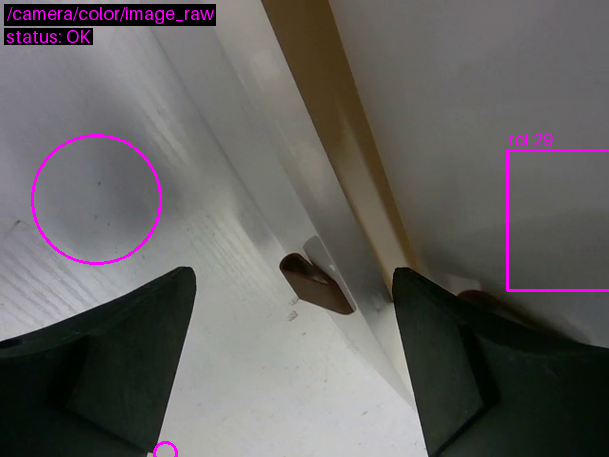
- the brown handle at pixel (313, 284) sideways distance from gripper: 0.3 in to the right
